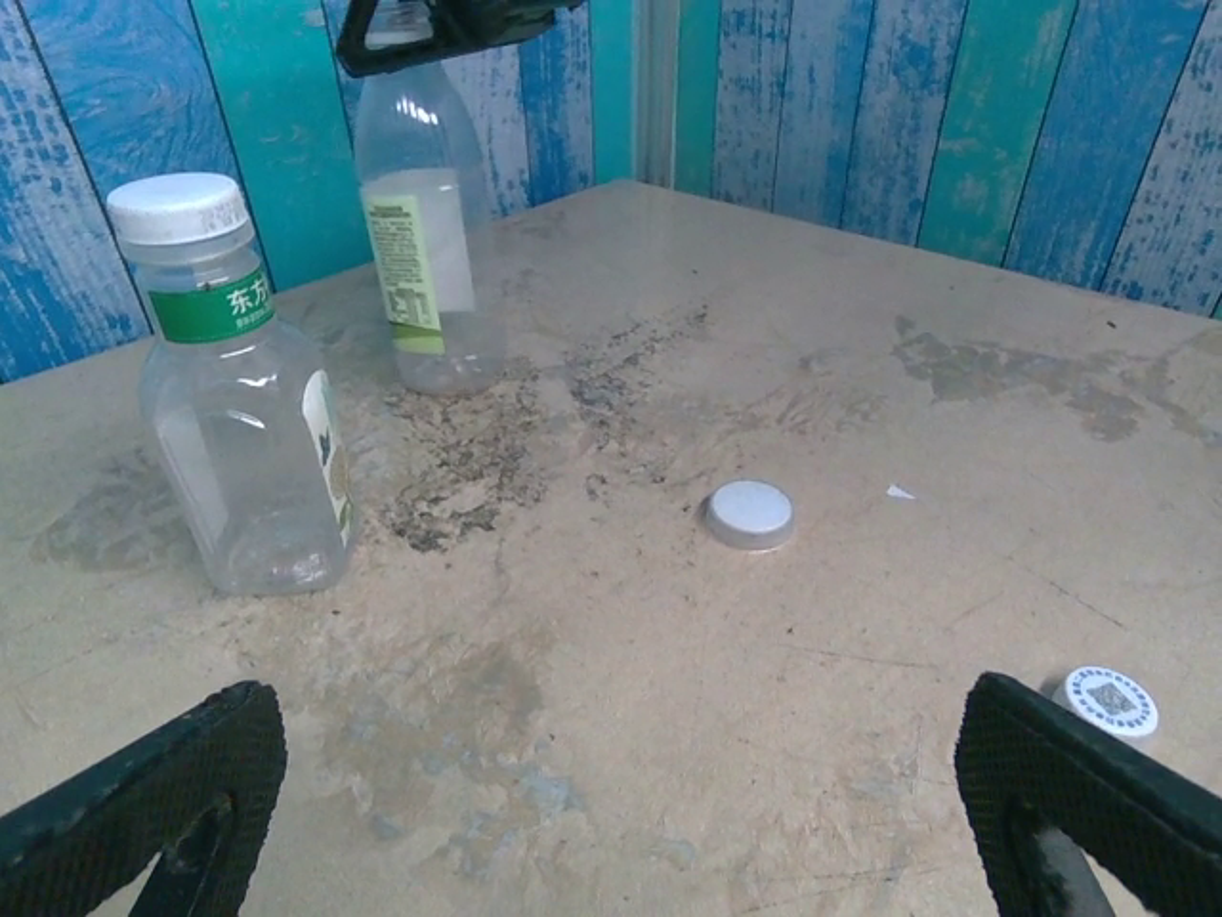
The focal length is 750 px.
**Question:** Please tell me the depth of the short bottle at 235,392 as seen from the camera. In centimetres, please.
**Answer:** 26.2

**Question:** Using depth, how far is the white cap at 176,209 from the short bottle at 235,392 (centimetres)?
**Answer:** 6.3

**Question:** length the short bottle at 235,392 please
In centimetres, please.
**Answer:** 16.7

